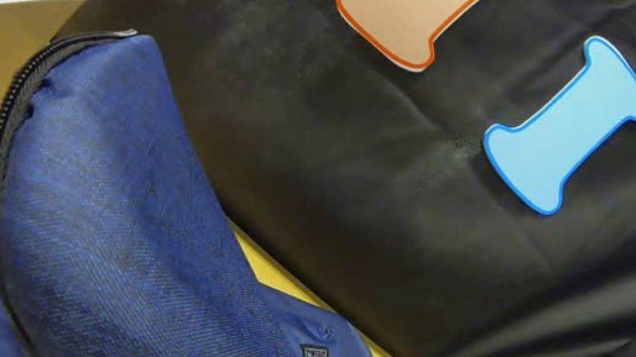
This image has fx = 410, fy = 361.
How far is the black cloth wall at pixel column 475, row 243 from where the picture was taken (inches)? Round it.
around 22in
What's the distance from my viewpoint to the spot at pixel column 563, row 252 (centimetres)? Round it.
around 55cm
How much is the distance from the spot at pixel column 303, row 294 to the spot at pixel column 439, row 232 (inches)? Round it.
around 9in
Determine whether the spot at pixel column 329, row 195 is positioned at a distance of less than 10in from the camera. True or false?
false
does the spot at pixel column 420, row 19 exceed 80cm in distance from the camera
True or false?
false
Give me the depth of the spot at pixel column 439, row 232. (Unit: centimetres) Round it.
around 56cm
